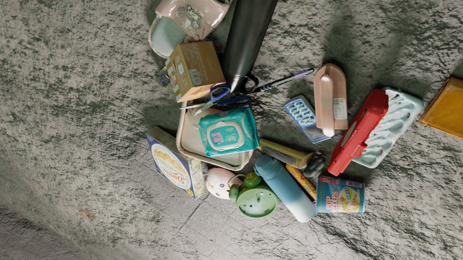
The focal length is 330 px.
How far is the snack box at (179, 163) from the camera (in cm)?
97.9
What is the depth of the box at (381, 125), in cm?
64.8
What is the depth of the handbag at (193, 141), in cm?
80.4
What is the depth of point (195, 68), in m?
0.647
